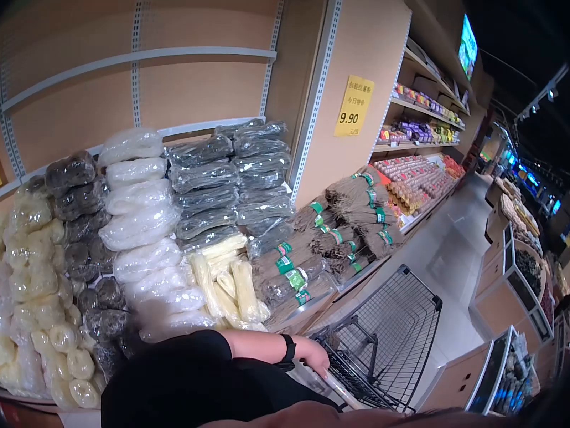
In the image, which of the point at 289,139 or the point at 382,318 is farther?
the point at 382,318

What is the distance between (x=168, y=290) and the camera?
601 mm

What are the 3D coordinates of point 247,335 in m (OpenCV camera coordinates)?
(-0.076, 0.260, 0.409)

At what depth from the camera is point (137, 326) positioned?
1.592 ft

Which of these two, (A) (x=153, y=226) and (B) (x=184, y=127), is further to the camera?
(B) (x=184, y=127)

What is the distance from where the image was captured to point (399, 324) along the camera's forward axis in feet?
3.63

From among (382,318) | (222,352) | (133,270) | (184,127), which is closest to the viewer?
(222,352)

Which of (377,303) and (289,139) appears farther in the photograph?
(377,303)

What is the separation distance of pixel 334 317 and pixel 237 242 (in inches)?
50.13

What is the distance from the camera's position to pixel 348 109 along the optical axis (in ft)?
2.88

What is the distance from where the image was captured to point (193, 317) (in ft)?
1.85

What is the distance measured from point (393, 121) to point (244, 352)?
2230 mm

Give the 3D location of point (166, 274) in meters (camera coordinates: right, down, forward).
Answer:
(-0.382, 0.198, 0.615)

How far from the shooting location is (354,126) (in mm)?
990

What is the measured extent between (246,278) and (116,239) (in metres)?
0.46

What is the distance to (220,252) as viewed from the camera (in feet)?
2.57

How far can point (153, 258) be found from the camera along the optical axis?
59.3cm

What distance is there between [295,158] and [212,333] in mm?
778

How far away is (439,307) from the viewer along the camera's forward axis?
0.90 meters

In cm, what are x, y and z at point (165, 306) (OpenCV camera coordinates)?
(-34.3, 27.2, 52.4)

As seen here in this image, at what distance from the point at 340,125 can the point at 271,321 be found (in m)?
0.87

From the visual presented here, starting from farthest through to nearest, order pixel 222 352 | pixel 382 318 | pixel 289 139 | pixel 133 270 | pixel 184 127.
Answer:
pixel 382 318 → pixel 289 139 → pixel 184 127 → pixel 133 270 → pixel 222 352

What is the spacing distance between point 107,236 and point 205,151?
450 millimetres
